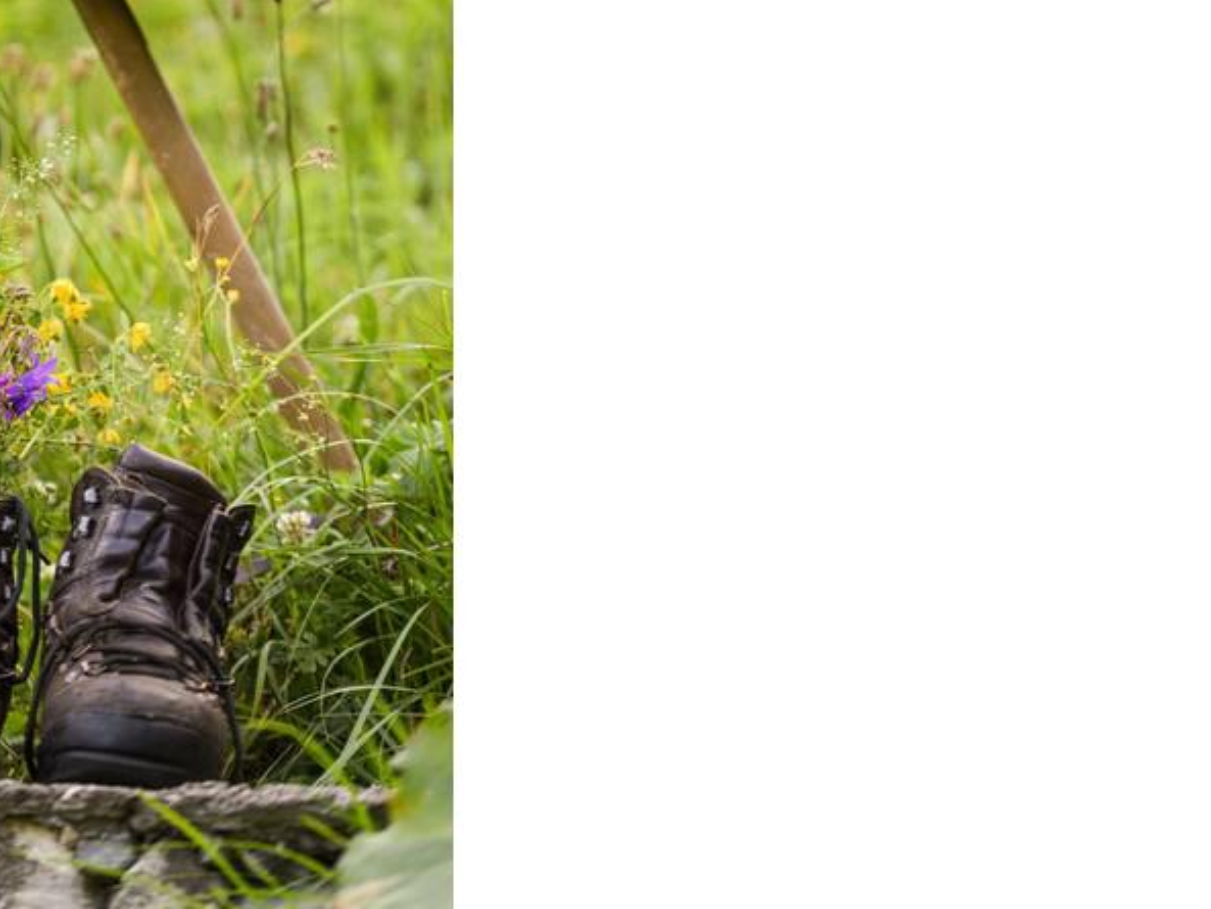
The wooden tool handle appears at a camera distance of 196 cm.
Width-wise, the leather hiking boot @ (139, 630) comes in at 11 cm.
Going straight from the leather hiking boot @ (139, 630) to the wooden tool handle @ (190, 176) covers 36 cm.
